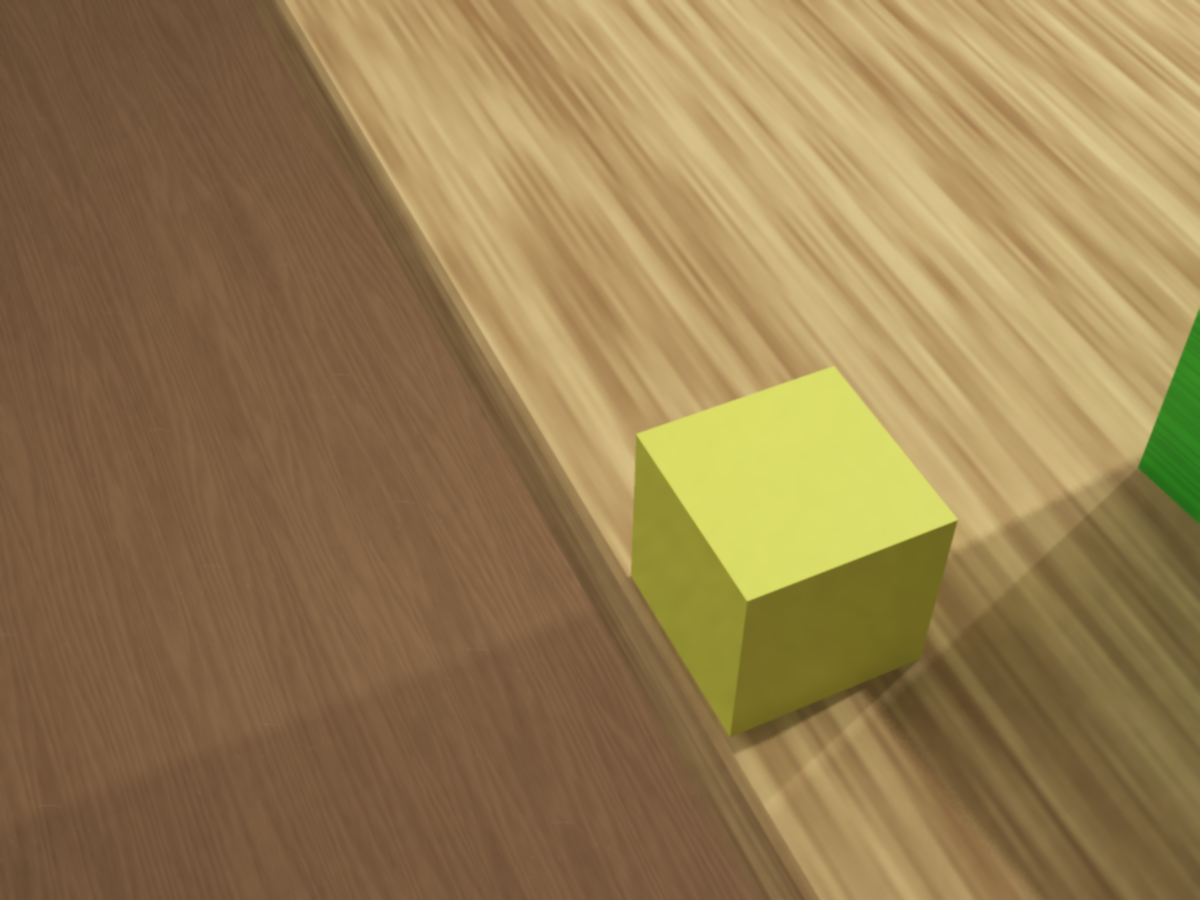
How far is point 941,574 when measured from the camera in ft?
1.09

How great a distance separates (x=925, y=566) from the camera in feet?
1.07

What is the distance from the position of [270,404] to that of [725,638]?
4.430 feet

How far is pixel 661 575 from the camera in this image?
1.146 ft

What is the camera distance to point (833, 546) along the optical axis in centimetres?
31.5

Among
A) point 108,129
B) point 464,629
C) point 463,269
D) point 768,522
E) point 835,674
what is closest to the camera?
point 768,522

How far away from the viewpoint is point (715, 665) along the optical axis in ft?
1.10

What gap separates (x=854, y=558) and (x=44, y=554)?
4.292ft

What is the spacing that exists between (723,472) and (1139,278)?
0.573 feet

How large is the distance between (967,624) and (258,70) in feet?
5.91

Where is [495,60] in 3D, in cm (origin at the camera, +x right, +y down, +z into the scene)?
(-3.3, -12.3, 50.8)

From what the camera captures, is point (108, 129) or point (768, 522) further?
point (108, 129)

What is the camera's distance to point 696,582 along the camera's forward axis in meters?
0.33

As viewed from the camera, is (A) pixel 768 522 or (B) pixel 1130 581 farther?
(B) pixel 1130 581

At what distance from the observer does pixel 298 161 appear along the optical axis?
6.200 feet

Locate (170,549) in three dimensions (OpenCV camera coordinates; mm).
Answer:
(-399, 92, 1497)

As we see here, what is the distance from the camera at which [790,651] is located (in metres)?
0.33
